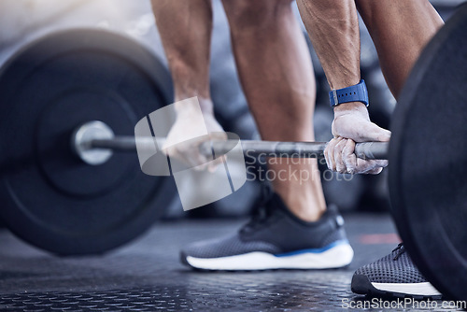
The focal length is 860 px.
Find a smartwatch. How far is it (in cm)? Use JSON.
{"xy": [349, 94], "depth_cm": 139.3}
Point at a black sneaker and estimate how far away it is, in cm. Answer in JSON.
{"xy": [276, 244], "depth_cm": 176.2}
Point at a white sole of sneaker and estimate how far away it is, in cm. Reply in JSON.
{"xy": [277, 262], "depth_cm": 175.9}
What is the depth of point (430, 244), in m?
1.179
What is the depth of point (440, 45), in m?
1.184
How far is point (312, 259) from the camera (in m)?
1.753
